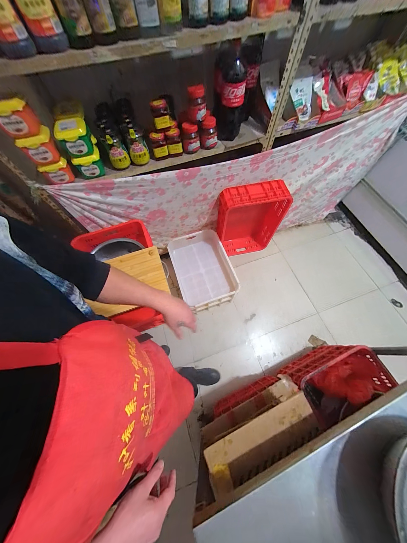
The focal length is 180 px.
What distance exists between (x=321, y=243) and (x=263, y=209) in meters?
0.812

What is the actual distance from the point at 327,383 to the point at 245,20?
1.514 metres

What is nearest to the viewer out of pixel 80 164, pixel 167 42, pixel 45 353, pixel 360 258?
pixel 45 353

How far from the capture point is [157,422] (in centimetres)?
48.4

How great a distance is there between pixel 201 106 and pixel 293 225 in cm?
133.3

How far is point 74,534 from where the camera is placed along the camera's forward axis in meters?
0.194

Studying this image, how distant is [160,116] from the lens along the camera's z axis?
0.751m

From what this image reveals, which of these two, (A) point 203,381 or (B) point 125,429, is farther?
(A) point 203,381

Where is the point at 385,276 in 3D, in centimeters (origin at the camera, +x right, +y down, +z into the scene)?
(156.7, 4.5, 153.2)

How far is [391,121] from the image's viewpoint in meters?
1.113

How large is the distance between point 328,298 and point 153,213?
59.46 inches

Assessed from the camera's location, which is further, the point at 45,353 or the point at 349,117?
the point at 349,117

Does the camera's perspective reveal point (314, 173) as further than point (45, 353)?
Yes

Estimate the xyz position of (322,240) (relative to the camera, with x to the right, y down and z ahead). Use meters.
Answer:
(1.112, -0.287, 1.661)

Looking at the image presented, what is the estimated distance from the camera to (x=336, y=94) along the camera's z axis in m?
0.966

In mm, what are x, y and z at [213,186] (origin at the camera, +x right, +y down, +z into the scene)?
(62, -508, 1067)

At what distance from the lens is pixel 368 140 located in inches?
45.59

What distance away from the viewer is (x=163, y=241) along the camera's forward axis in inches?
53.53

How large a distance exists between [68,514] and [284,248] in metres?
1.808

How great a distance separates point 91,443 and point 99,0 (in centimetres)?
93.9

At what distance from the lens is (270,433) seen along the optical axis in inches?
24.12

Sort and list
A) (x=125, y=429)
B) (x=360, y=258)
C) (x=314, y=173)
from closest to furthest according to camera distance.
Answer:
1. (x=125, y=429)
2. (x=314, y=173)
3. (x=360, y=258)

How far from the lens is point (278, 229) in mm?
1618
